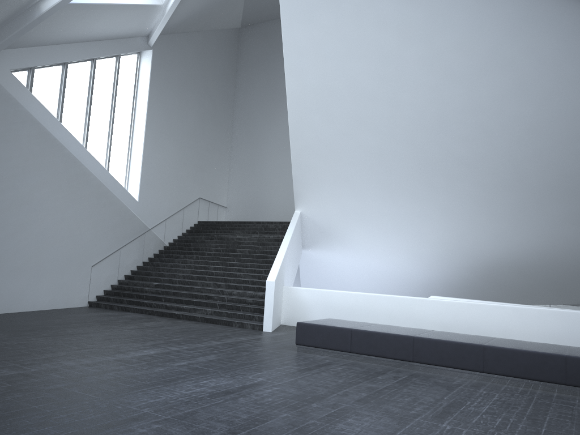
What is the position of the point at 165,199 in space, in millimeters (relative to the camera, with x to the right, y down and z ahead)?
(-5080, -729, 20524)

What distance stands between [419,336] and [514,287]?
7752 millimetres

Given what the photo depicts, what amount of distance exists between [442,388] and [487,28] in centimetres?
714

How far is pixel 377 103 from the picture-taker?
13.0 metres

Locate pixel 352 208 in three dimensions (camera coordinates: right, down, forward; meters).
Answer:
(2.06, -0.29, 16.65)

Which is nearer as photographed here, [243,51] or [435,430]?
[435,430]

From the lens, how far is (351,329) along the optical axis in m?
9.19

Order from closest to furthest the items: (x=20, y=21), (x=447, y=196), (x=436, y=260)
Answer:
(x=20, y=21)
(x=447, y=196)
(x=436, y=260)

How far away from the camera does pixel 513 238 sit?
539 inches

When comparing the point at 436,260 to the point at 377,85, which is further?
the point at 436,260

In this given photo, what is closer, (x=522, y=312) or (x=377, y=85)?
(x=522, y=312)

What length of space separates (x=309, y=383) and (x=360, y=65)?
828cm

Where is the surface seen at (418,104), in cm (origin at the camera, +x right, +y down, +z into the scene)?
(315, -278, 1234)

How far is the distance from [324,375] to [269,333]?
4.61m

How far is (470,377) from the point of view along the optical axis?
8099mm

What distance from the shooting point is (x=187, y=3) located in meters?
17.7

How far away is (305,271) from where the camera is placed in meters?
21.4

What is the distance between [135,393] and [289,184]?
64.1 feet

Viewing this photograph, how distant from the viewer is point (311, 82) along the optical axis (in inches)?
542

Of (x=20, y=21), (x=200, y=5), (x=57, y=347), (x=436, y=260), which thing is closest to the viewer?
(x=57, y=347)

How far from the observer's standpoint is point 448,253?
613 inches

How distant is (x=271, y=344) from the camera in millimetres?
10407

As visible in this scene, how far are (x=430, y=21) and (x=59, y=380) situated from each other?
9.61 metres
